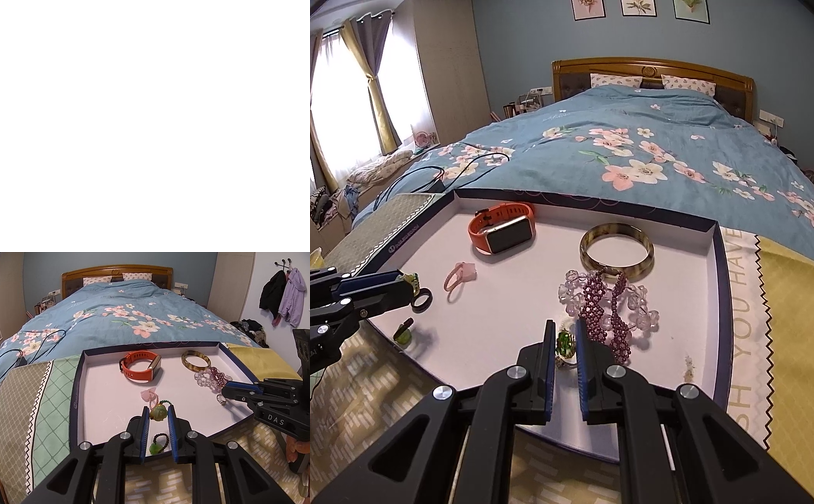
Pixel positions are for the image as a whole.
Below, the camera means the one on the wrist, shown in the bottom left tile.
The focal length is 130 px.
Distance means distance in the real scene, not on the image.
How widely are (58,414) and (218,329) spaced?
82.2 cm

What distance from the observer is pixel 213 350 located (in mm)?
291

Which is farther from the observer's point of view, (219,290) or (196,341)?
(219,290)

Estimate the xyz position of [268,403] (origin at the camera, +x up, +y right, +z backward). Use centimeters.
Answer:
(-2.8, 12.4, -10.4)

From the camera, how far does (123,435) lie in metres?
0.08

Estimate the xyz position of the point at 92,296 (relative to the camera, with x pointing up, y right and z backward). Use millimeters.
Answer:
(862, -673, -1098)

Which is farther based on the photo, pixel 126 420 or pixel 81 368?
pixel 81 368

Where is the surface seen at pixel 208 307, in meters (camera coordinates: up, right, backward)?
(1.411, 1.077, -2.251)

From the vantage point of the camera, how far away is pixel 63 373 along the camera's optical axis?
0.657ft

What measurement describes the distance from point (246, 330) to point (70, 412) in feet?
5.86

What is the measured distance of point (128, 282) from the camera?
1416 millimetres

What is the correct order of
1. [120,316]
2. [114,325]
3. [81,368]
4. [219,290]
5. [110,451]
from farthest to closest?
[219,290] → [120,316] → [114,325] → [81,368] → [110,451]

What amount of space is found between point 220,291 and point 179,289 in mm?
751

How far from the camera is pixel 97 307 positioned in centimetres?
63.2

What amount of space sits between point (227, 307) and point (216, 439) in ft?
7.75

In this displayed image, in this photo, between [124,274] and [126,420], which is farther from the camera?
[124,274]

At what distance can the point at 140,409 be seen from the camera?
0.17 meters

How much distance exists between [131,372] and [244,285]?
86.84 inches

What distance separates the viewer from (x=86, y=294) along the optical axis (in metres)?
1.15

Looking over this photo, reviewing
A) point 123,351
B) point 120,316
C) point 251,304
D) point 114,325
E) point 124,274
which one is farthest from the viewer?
point 124,274

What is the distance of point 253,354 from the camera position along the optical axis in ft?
1.08

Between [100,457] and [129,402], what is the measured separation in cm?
11.1

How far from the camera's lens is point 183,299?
4.032ft
